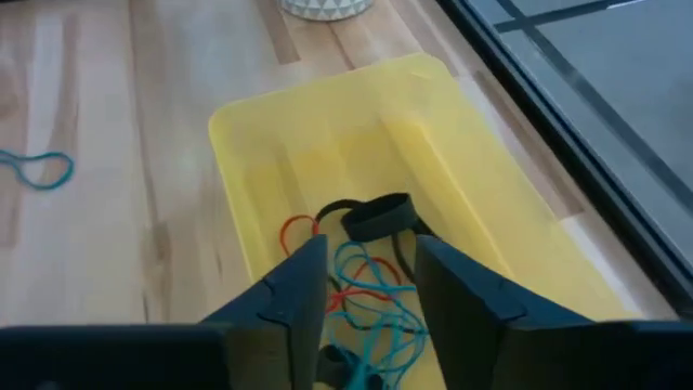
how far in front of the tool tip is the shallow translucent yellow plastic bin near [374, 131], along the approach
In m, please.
0.230 m
